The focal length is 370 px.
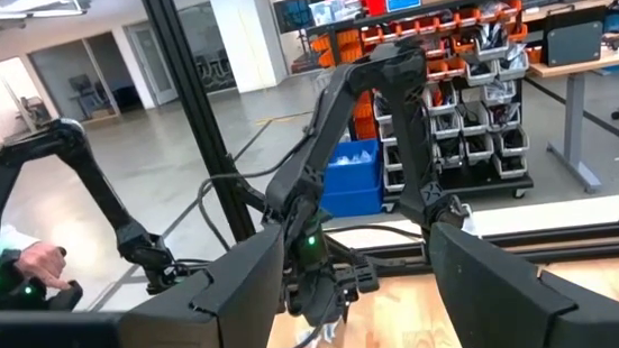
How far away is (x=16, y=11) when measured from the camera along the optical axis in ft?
15.36

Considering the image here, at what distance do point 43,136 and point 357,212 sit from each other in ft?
6.35

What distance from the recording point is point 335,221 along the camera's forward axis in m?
2.43

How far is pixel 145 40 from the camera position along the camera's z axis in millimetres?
5439

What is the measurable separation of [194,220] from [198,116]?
95.95 inches

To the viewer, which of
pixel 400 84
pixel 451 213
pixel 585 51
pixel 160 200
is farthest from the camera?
pixel 160 200

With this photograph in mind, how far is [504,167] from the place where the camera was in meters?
2.16

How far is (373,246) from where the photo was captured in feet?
2.50

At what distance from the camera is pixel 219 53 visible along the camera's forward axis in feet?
18.16

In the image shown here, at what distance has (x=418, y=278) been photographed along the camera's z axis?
66.2 centimetres

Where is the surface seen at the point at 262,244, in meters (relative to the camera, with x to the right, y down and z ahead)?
(-0.011, 0.017, 0.088)

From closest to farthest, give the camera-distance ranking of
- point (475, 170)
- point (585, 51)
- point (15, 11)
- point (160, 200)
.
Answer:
point (585, 51) < point (475, 170) < point (160, 200) < point (15, 11)

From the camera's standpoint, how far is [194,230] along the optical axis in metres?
2.73

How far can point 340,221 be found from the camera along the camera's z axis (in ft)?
7.95

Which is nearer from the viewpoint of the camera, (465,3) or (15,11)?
(465,3)

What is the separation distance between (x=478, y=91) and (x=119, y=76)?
17.265ft

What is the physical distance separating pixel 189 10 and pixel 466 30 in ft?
14.95

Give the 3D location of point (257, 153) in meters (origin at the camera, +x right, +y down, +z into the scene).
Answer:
(-0.548, -0.221, 3.873)

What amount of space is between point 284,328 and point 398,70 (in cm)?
47.3

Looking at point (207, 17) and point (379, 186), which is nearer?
point (379, 186)

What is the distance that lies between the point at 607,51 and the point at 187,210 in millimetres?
3025

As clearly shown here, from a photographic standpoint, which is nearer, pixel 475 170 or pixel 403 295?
pixel 403 295

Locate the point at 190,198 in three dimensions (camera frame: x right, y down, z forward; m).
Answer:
(-1.061, 0.217, 3.246)
